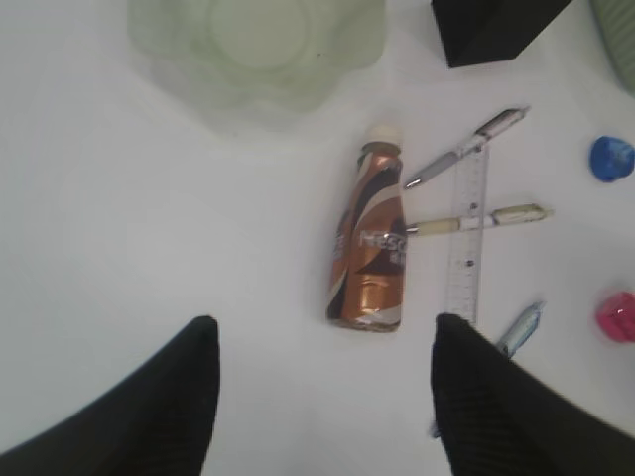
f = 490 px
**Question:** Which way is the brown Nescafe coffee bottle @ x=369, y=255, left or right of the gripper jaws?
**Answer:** Right, judging by the image.

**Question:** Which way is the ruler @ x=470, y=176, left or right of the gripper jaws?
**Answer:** Right, judging by the image.

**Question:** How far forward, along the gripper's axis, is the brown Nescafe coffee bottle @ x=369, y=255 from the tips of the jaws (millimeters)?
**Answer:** 222 millimeters or so.

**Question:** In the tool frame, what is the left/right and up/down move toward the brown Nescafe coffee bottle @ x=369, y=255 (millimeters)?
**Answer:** Go 33 millimeters right and 77 millimeters down.

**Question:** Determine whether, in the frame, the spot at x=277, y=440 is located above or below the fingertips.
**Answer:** The spot at x=277, y=440 appears below the fingertips in the frame.

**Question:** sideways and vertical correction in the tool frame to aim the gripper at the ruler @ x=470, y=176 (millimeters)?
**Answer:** Go 132 millimeters right and 46 millimeters down.

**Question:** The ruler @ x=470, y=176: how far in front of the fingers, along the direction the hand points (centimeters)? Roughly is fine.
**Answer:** Estimated 32 centimeters.

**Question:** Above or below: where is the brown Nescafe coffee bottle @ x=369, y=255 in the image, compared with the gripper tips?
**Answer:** In the image, the brown Nescafe coffee bottle @ x=369, y=255 is above the gripper tips.

